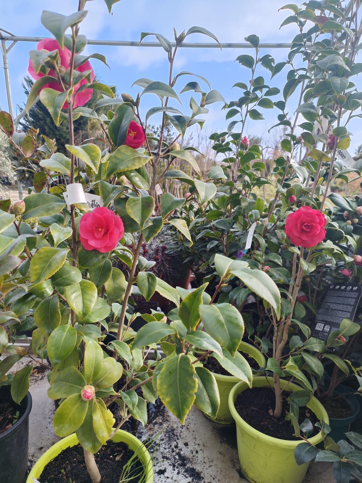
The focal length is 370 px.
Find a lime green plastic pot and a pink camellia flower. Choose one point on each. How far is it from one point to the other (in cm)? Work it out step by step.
Lime green plastic pot: pixel (231, 382), depth ≈ 91.6 cm
Pink camellia flower: pixel (65, 65), depth ≈ 50.0 cm
Gap in the image plane ≈ 64.4 cm
Depth gap = 91.6 - 50.0 = 41.6 cm
Distance = √(gap in the image plane² + depth gap²) = √(64.4² + 41.6²) = 76.7 cm
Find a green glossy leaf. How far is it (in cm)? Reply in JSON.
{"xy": [177, 385], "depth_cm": 45.8}
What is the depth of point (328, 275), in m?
0.962
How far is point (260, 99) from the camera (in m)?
0.979
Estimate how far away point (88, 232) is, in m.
0.497
